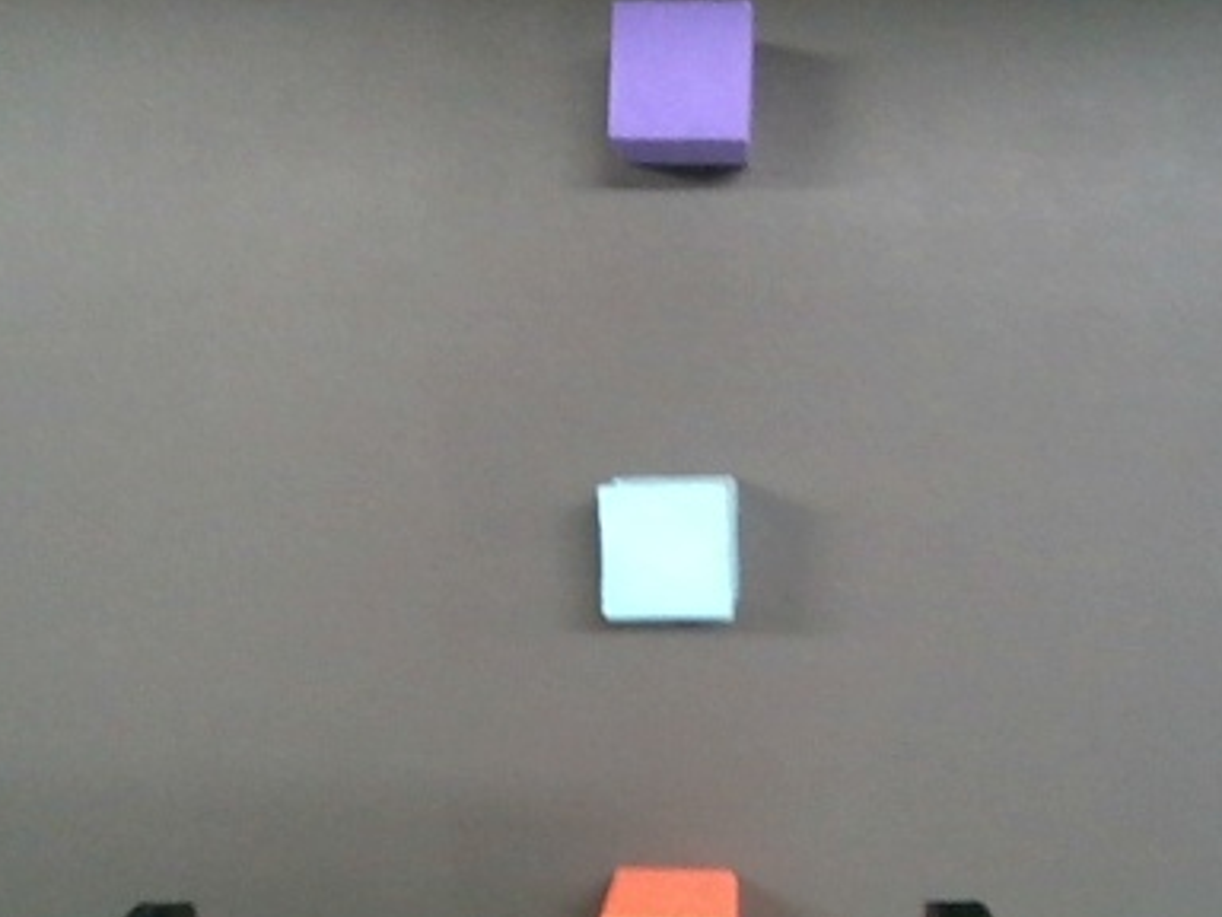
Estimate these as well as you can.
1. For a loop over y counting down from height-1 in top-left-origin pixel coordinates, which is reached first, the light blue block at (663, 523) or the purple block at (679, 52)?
the light blue block
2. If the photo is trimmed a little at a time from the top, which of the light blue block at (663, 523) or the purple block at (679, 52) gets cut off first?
the purple block
